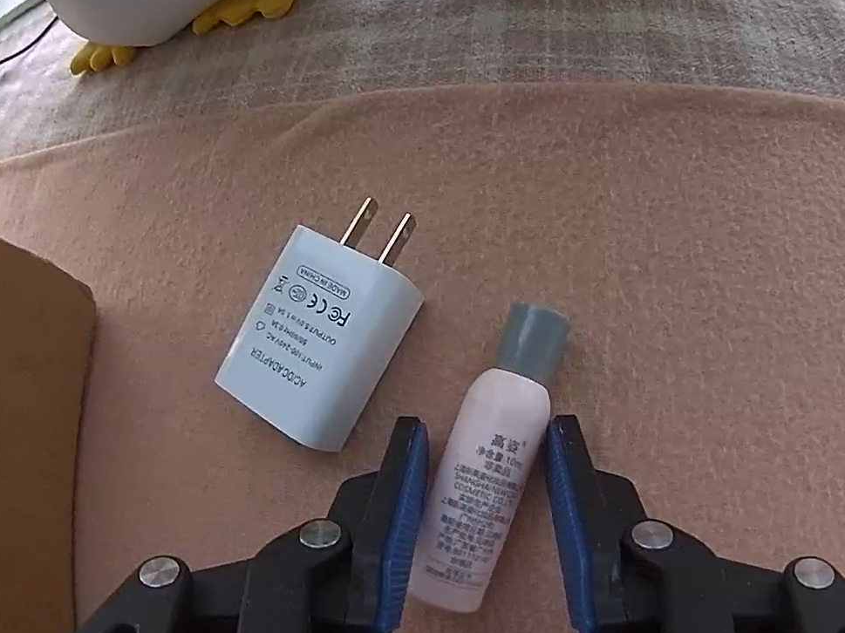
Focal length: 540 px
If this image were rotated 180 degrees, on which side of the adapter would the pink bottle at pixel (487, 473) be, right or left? left
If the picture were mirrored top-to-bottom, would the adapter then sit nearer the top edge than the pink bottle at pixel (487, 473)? no
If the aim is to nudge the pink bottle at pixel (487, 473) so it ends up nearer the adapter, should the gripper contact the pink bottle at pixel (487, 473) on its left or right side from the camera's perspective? right
